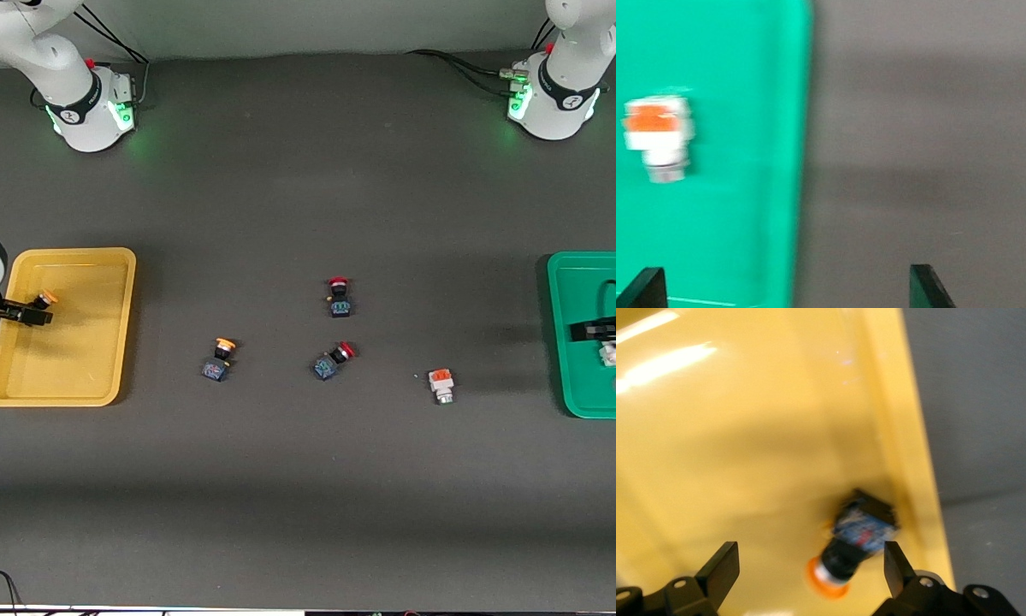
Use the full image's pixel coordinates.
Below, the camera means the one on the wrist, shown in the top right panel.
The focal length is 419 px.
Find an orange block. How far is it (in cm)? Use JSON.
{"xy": [658, 131], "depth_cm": 30.4}
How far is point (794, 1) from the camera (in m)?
0.268
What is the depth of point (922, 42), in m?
0.301
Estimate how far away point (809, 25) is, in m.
0.300
